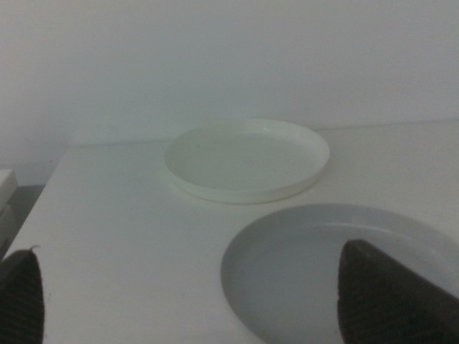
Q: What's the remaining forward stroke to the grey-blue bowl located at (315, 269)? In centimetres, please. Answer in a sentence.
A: Along the tool axis, the grey-blue bowl located at (315, 269) sits beyond the tool tip by 23.9 centimetres.
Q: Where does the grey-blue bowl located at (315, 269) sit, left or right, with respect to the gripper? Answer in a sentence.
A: To center on the grey-blue bowl located at (315, 269), the arm must translate right.
